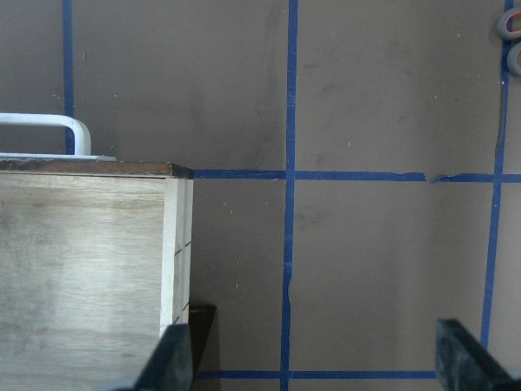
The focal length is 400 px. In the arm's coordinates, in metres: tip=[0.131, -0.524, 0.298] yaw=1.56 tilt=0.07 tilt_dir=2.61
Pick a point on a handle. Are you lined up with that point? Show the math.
Handle: pixel (509, 14)
Where the gripper would land: (284, 222)
Gap right in the picture ≈ 0.247 m
Gap up in the picture ≈ 0.222 m
Picture right, in the arm's axes = (cos(yaw), sin(yaw)) = (cos(1.56), sin(1.56)) = (0.011, 1.000)
Picture up, in the arm's axes = (-sin(yaw), cos(yaw)) = (-1.000, 0.011)
Move = gap right × picture right + gap up × picture up = 0.247 × (0.011, 1.000) + 0.222 × (-1.000, 0.011) = (-0.219, 0.249) m
New position = tip + move = (0.131, -0.524) + (-0.219, 0.249) = (-0.088, -0.275) m
Distance to move = √((-0.219)² + 0.249²) = 0.332 m
Lined up (within 0.02 m)? 0.332 ≥ 0.02, so no
